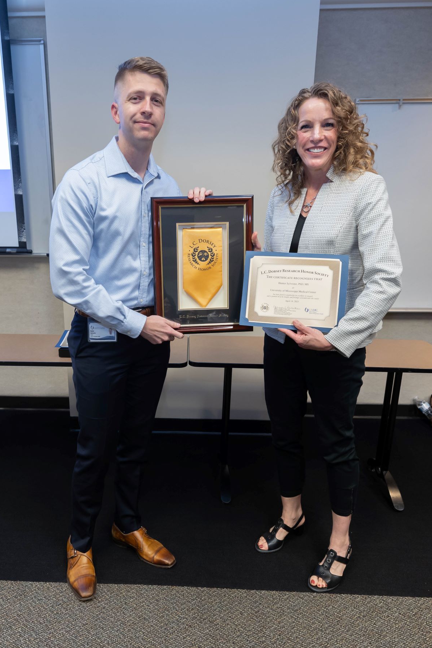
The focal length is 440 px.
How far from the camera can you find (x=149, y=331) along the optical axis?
4.93 feet

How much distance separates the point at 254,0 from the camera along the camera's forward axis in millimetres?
2321

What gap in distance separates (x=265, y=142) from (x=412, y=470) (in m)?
2.07

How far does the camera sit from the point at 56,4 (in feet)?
7.55

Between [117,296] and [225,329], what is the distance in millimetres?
408

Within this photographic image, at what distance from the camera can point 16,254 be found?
285 cm

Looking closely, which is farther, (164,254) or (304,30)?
(304,30)

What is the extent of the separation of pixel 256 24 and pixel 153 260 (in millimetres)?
1654

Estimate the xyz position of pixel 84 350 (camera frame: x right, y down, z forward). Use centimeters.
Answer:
(-45, 9, 154)

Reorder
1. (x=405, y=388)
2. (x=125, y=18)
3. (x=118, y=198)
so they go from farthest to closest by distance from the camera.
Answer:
(x=405, y=388), (x=125, y=18), (x=118, y=198)

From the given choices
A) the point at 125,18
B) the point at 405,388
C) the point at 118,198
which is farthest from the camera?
the point at 405,388

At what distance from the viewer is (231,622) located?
156cm

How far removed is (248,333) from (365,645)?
173 cm

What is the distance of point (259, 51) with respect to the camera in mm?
2382

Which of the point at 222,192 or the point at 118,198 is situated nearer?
the point at 118,198

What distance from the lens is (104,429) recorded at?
1.59 meters

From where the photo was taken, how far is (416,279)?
116 inches

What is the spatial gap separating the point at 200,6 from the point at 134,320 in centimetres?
189

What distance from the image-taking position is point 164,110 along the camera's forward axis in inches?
57.5

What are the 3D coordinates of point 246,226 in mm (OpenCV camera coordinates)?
(110, -346, 1577)

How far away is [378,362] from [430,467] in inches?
33.6

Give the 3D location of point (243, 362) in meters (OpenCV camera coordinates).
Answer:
(0.14, 0.19, 2.23)

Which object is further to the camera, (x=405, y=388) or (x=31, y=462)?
(x=405, y=388)
